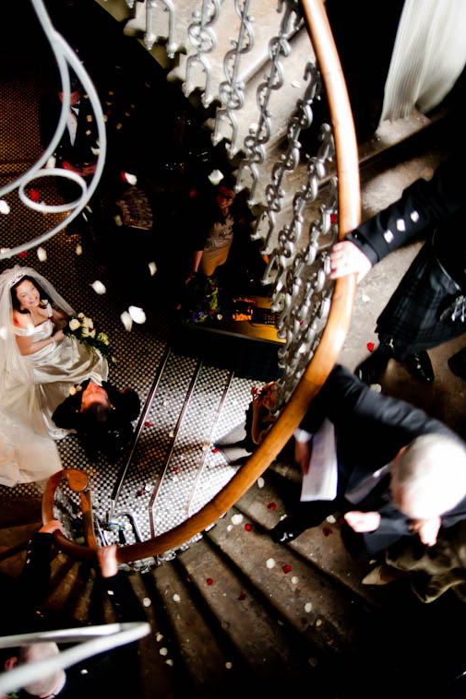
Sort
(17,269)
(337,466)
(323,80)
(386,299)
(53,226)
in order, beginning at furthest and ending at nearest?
(53,226) → (17,269) → (386,299) → (337,466) → (323,80)

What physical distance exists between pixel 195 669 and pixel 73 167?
177 inches

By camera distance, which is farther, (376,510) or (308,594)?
(308,594)

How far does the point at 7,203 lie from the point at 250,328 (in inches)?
127

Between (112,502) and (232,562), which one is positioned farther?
(112,502)

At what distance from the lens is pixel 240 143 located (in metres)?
3.28

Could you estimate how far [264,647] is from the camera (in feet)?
11.7

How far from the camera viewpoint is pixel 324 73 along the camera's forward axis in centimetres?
239

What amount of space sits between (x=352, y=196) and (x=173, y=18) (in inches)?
51.2

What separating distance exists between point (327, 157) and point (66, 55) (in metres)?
1.39

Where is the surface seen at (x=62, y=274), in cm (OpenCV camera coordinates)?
(-186, -82, 629)

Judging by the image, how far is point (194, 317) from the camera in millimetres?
5545

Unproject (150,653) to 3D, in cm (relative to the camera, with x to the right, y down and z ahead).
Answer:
(-57, 212, 394)

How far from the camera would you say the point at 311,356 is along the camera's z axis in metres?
2.76

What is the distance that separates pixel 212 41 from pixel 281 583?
305cm

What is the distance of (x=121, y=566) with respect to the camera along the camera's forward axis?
4.82 m

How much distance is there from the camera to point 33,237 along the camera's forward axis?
21.2 feet

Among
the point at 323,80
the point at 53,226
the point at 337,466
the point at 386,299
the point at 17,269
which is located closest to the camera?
the point at 323,80

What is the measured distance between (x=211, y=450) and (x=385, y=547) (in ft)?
9.94

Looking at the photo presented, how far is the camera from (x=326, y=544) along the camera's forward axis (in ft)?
11.4

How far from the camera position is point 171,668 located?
153 inches

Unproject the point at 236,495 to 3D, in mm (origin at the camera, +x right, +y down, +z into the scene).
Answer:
(16, 733, 2892)

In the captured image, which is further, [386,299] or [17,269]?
[17,269]
